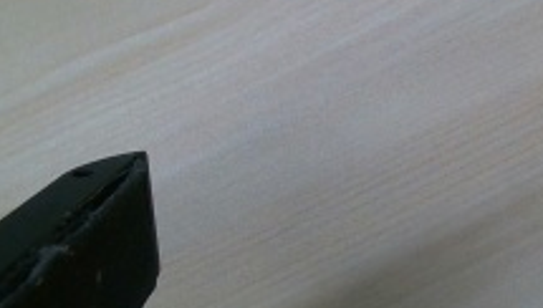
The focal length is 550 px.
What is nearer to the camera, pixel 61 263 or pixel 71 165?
pixel 61 263

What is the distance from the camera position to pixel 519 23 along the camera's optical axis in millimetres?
162

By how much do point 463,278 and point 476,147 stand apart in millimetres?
38

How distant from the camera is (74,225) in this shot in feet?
0.249

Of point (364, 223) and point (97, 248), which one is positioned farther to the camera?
point (364, 223)

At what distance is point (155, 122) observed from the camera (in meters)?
0.171

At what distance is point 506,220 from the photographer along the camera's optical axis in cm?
14.8

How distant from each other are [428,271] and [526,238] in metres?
0.030

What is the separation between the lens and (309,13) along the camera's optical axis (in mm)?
173

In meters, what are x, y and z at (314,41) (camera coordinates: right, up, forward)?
(0.014, 0.035, 0.170)

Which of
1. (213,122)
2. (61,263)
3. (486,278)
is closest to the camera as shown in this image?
(61,263)

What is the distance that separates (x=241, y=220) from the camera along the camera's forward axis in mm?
159

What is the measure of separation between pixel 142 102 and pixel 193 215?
3.9cm

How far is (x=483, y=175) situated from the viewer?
0.152 m

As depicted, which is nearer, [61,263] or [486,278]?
[61,263]

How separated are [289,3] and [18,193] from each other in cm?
9.7

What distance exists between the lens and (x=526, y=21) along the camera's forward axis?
162mm

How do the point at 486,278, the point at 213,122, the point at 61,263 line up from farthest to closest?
1. the point at 213,122
2. the point at 486,278
3. the point at 61,263

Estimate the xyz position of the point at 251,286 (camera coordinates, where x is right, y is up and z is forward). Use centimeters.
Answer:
(-0.5, -3.6, 15.4)

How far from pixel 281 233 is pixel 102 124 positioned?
63 millimetres

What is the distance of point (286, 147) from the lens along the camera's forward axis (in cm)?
16.3

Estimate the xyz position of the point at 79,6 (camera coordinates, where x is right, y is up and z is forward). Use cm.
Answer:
(-5.9, 4.7, 18.5)
